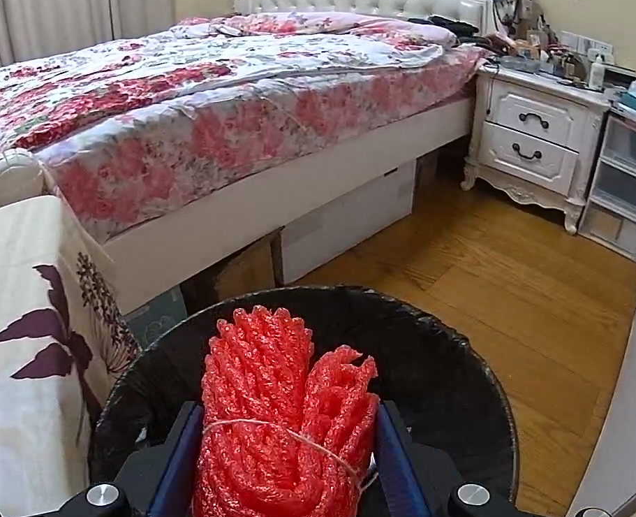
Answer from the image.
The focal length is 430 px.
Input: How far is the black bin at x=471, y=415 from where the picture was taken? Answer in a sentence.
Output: It's roughly 0.28 metres from the lens.
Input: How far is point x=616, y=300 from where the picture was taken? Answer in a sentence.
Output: It's roughly 1.20 metres from the lens.
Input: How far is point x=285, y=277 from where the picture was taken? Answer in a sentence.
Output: It's roughly 1.23 metres from the lens.
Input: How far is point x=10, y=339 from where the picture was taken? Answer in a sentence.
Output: It's roughly 0.21 metres from the lens.
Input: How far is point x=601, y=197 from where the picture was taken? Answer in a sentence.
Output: It's roughly 1.42 metres from the lens.
